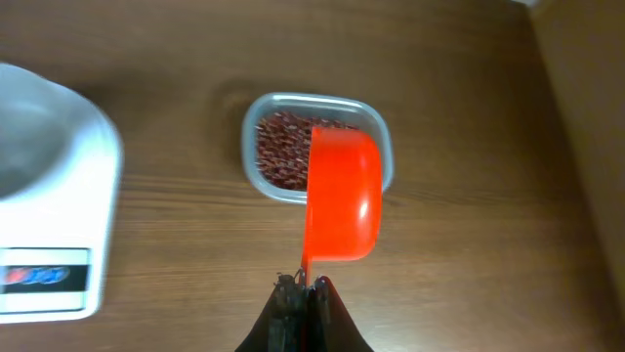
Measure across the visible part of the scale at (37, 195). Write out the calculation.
Physical size ≈ 21.7 cm
Edge pixels: (61, 86), (61, 320)
Apparent size = 320 − 86 = 234 px
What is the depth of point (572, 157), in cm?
55.7
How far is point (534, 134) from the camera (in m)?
0.546
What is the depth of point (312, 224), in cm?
9.3
